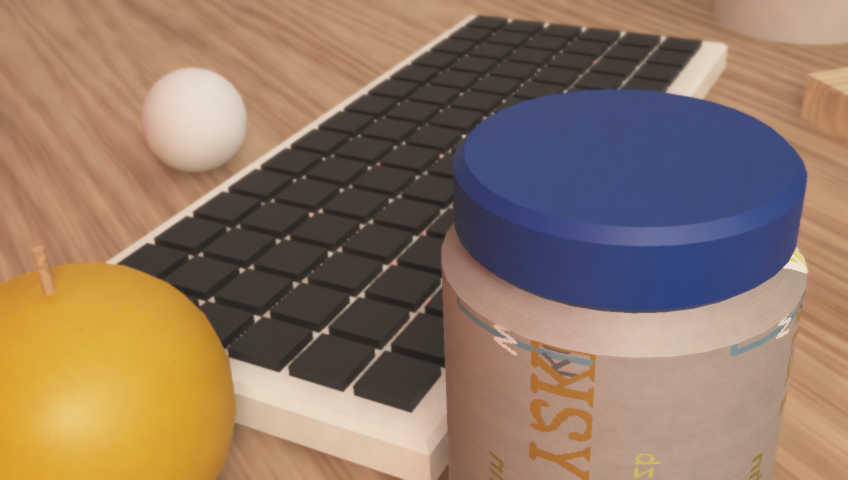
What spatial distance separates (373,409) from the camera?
0.240 meters

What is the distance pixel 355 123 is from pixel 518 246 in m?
0.239

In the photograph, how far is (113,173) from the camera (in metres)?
0.393

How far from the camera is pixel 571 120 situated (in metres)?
0.180

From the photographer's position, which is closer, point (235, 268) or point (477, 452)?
point (477, 452)

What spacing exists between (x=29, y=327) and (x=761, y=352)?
135mm

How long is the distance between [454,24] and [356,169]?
216 millimetres

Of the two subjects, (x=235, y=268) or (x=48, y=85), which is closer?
(x=235, y=268)

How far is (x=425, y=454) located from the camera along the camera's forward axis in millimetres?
228

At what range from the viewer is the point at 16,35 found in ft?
1.819

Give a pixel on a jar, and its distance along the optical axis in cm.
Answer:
(621, 290), 14.8 cm

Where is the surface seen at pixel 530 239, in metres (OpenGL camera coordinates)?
(0.016, 0.000, -0.151)

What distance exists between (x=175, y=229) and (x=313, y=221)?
1.72 inches

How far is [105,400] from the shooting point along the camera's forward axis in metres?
0.189

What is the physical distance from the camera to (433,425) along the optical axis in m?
0.234

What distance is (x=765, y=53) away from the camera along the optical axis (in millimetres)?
482

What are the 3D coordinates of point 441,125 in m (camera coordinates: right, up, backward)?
(0.007, 0.044, -0.381)
